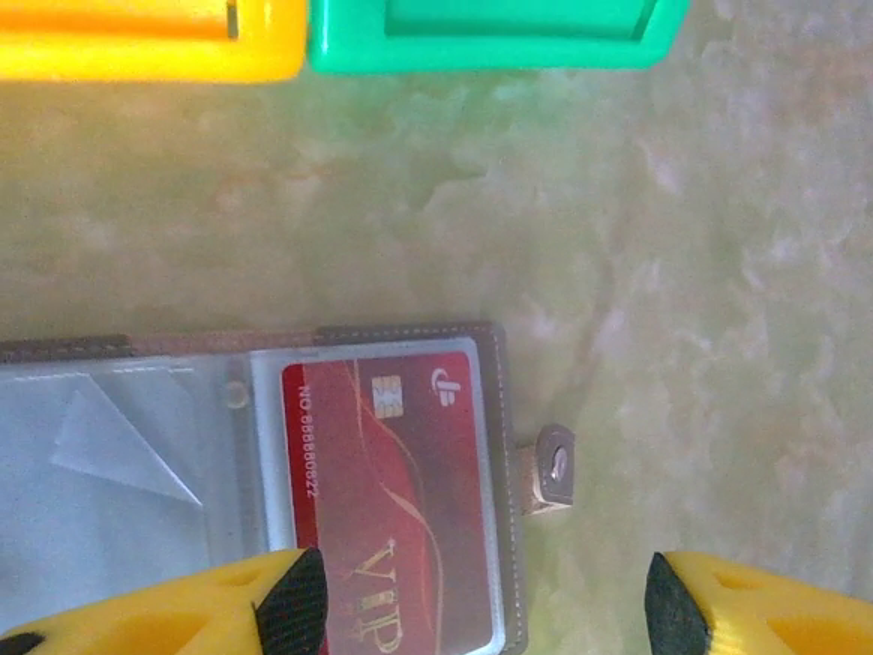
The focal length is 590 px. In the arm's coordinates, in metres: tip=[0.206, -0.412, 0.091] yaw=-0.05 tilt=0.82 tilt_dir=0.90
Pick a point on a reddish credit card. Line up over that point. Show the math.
Reddish credit card: at (381, 427)
Where the gripper would land: (353, 501)
Offset right in the image ≈ 0.007 m
Offset up in the image ≈ 0.019 m
Image right, in the arm's axes = (cos(yaw), sin(yaw)) = (cos(-0.05), sin(-0.05)) = (0.999, -0.050)
Image up, in the arm's axes = (-sin(yaw), cos(yaw)) = (0.050, 0.999)
Move = offset right × image right + offset up × image up = 0.007 × (0.999, -0.050) + 0.019 × (0.050, 0.999) = (0.008, 0.019) m
New position = tip + move = (0.206, -0.412) + (0.008, 0.019) = (0.214, -0.393) m
Length of the move = √(0.008² + 0.019²) = 0.021 m
Lined up before moving (within 0.02 m)? 0.021 ≥ 0.02, so no
